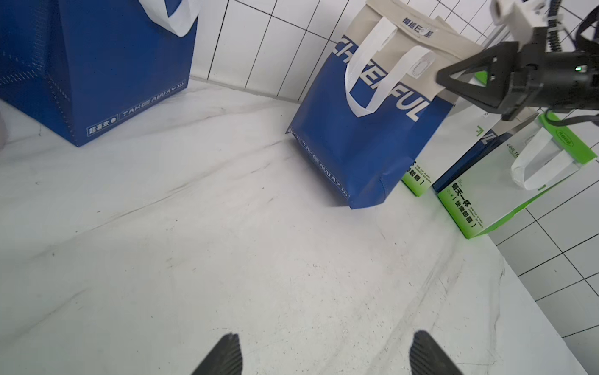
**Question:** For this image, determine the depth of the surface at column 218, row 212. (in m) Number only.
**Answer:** 0.37

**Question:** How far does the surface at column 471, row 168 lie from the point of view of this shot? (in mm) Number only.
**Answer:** 625

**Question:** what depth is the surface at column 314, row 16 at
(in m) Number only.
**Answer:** 0.55

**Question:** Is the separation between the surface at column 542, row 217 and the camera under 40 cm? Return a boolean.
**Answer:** false

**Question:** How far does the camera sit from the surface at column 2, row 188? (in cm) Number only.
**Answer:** 28

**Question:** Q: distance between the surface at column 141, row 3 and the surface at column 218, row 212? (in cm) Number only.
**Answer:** 23

